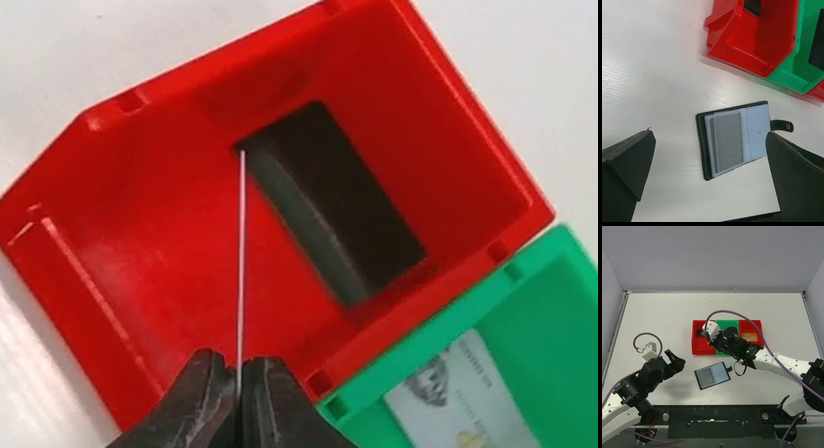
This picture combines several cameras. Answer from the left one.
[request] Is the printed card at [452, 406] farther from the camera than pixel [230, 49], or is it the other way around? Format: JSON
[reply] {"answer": "printed card at [452, 406]"}
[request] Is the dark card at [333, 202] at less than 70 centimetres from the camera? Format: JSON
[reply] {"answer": true}
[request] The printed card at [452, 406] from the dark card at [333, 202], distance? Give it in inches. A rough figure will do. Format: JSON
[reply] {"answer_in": 4}
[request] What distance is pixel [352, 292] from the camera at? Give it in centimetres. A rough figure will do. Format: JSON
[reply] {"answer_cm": 33}
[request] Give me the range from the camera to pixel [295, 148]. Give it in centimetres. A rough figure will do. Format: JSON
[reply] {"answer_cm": 34}
